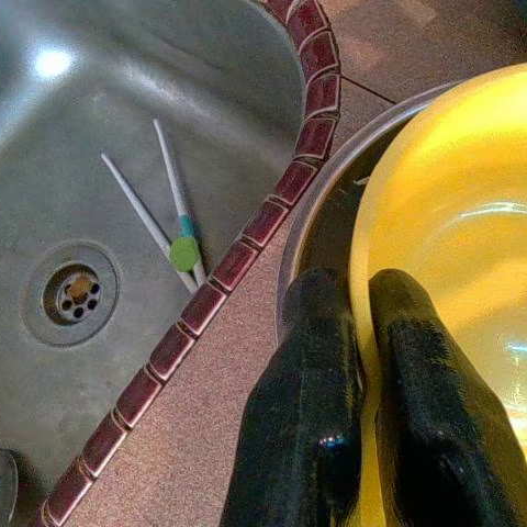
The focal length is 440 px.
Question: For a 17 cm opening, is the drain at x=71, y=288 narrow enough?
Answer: Yes

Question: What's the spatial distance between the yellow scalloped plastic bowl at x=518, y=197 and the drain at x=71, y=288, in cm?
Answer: 34.9 cm

